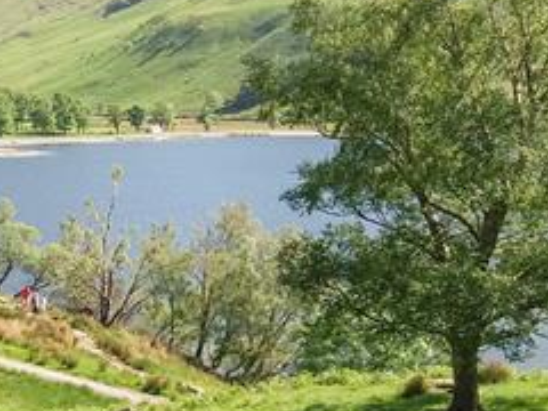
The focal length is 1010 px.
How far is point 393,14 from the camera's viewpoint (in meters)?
35.8

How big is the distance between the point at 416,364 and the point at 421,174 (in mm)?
13009

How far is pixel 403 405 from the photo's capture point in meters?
39.0

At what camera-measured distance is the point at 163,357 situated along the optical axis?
220 ft

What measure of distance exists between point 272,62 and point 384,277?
8.58 meters

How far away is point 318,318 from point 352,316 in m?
1.31

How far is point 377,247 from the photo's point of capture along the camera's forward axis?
3526 centimetres

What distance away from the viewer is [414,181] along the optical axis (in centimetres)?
3489

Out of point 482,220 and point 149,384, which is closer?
point 482,220

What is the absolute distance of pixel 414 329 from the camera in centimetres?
3411

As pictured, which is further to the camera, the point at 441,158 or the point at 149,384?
the point at 149,384

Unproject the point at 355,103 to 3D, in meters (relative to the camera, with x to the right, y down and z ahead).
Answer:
(2.65, -3.41, 34.67)

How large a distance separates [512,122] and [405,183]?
13.7ft

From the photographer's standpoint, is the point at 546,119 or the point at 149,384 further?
the point at 149,384

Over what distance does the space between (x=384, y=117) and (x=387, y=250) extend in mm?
4446

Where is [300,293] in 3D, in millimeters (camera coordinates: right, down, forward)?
(876, 3101, 36419)

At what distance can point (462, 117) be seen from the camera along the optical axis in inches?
1304

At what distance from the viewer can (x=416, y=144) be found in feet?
113

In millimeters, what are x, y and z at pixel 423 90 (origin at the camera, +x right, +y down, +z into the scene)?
(4957, -3898, 35268)

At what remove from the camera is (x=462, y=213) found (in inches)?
1436

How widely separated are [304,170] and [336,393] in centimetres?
1115
